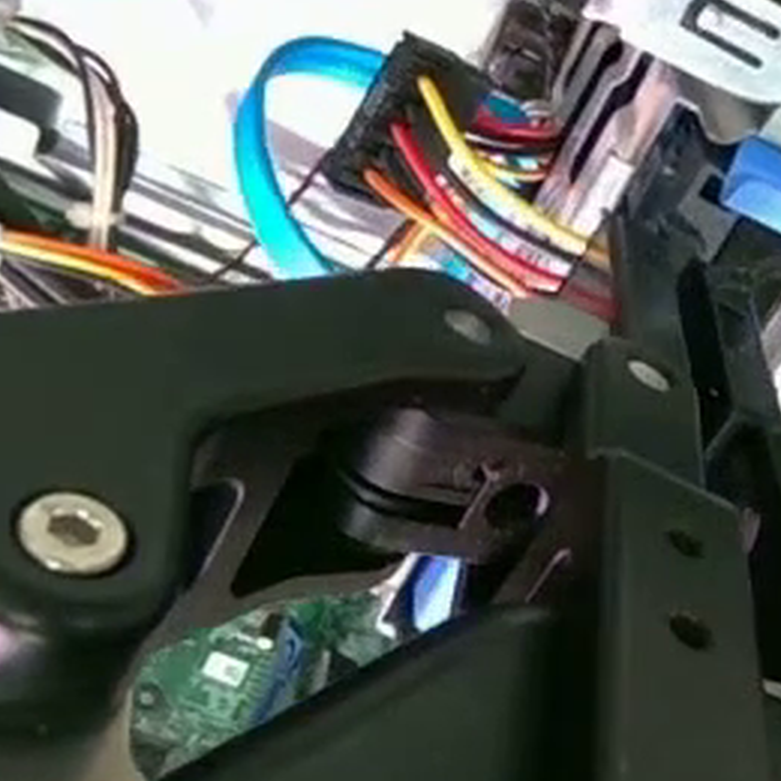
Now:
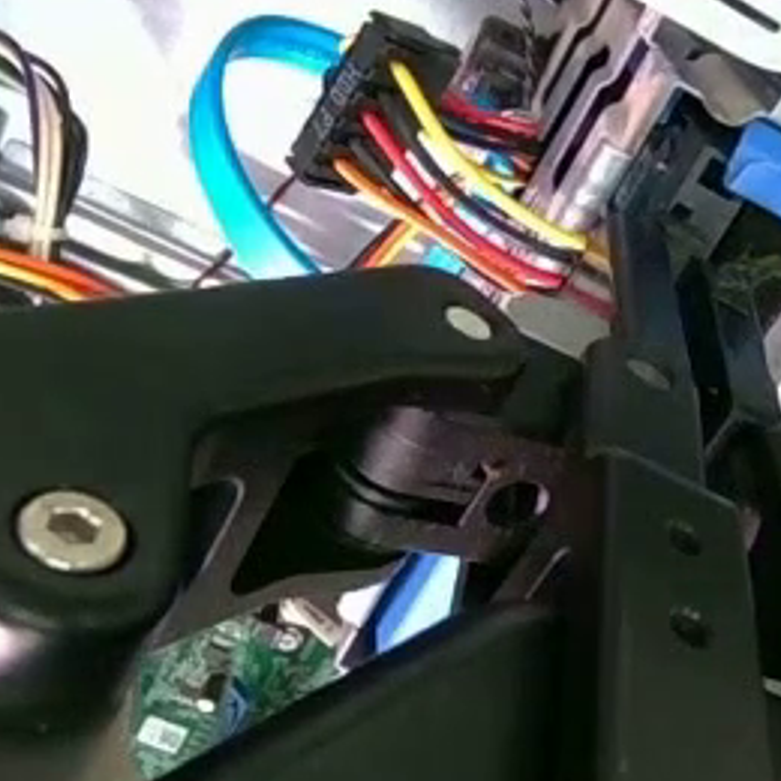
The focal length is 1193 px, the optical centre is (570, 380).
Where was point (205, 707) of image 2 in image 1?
[264, 644]
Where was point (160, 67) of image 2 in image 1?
[205, 40]
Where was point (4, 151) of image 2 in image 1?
[62, 131]
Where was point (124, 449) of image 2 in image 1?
on the gripper
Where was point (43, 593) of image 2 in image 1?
on the gripper
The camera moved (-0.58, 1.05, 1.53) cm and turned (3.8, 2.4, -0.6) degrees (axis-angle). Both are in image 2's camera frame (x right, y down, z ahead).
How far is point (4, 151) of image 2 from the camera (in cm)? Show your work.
Match in image 1: (62, 131)
Lens distortion: small
Corrected for the turn = (62, 131) rotated by (-3.8, -2.4, 0.6) degrees = (11, 203)
Shift in y = 203 - 151 = 52 px
Pixels from centre = 203 - 380 = -177 px
Depth = (focal length * move down - pixels from centre * move ahead) / shift = (1193 * 1.05 - (-177) * 1.53) / 52 = (1252.65 - (-270.81)) / 52 = 1523.46 / 52 = 29.3 cm
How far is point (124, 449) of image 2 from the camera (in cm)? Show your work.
Match in image 1: it moves with the camera, so can't triangulate
Depth by eye ≈ 7.9 cm
